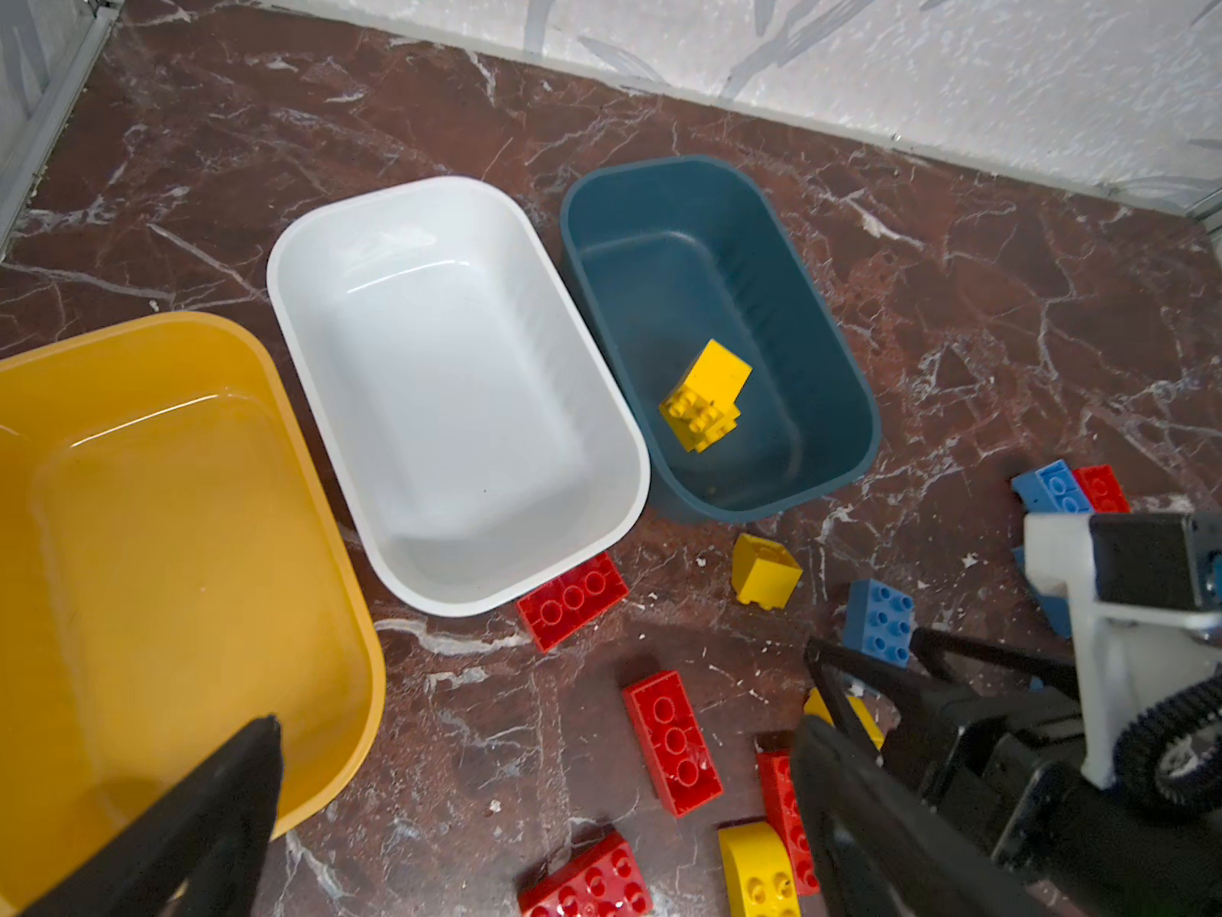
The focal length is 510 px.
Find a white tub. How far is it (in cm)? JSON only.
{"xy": [454, 380], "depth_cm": 35.9}
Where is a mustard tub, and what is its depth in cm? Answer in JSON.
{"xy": [121, 516], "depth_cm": 29.6}
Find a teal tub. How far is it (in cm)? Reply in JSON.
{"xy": [700, 262], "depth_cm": 42.7}
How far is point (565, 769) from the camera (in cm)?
30.0
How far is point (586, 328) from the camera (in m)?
0.314
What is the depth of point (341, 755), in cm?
24.2
